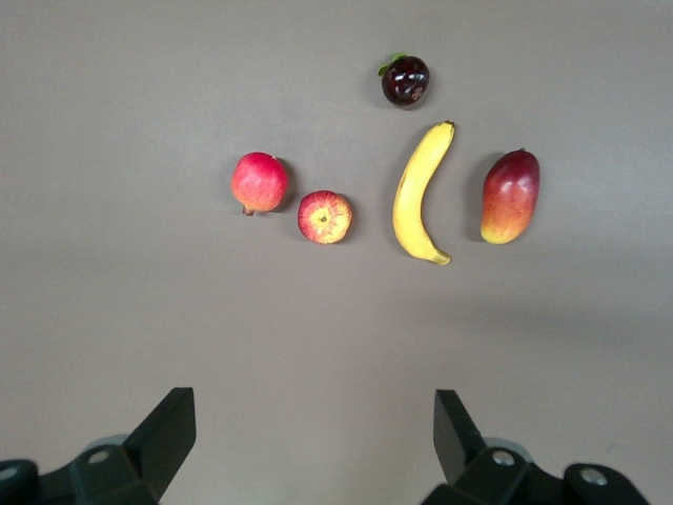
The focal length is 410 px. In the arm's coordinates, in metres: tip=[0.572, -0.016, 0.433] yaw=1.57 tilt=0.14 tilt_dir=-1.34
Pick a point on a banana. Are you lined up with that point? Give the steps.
Banana: pixel (412, 236)
Going straight down, the gripper lands at: (374, 263)
Gap right in the picture: about 0.053 m
Gap up in the picture: about 0.042 m
Picture right, in the arm's axes = (cos(yaw), sin(yaw)) = (cos(1.57), sin(1.57)) = (0.001, 1.000)
Picture up, in the arm's axes = (-sin(yaw), cos(yaw)) = (-1.000, 0.001)
Move = gap right * picture right + gap up * picture up = 0.053 * (0.001, 1.000) + 0.042 * (-1.000, 0.001) = (-0.042, 0.053) m
Target = tip + move = (0.572, -0.016) + (-0.042, 0.053) = (0.530, 0.037) m
Length of the move = sqrt((-0.042)^2 + 0.053^2) = 0.068 m
Lined up (within 0.02 m)? 0.068 >= 0.02, so no
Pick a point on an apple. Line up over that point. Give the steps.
Apple: pixel (326, 215)
Going straight down, the gripper lands at: (374, 263)
Gap right in the picture: about -0.060 m
Gap up in the picture: about 0.072 m
Picture right, in the arm's axes = (cos(yaw), sin(yaw)) = (cos(1.57), sin(1.57)) = (0.001, 1.000)
Picture up, in the arm's axes = (-sin(yaw), cos(yaw)) = (-1.000, 0.001)
Move = gap right * picture right + gap up * picture up = -0.060 * (0.001, 1.000) + 0.072 * (-1.000, 0.001) = (-0.072, -0.060) m
Target = tip + move = (0.572, -0.016) + (-0.072, -0.060) = (0.500, -0.076) m
Length of the move = sqrt((-0.072)^2 + (-0.060)^2) = 0.094 m
Lined up before moving (within 0.02 m)? 0.094 >= 0.02, so no
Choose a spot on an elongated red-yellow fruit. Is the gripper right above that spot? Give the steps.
Elongated red-yellow fruit: pixel (512, 179)
Going straight down, the gripper lands at: (374, 263)
Gap right in the picture: about 0.173 m
Gap up in the picture: about 0.113 m
Picture right, in the arm's axes = (cos(yaw), sin(yaw)) = (cos(1.57), sin(1.57)) = (0.001, 1.000)
Picture up, in the arm's axes = (-sin(yaw), cos(yaw)) = (-1.000, 0.001)
Move = gap right * picture right + gap up * picture up = 0.173 * (0.001, 1.000) + 0.113 * (-1.000, 0.001) = (-0.113, 0.173) m
Target = tip + move = (0.572, -0.016) + (-0.113, 0.173) = (0.459, 0.157) m
Length of the move = sqrt((-0.113)^2 + 0.173^2) = 0.207 m
Lined up (within 0.02 m)? 0.207 >= 0.02, so no
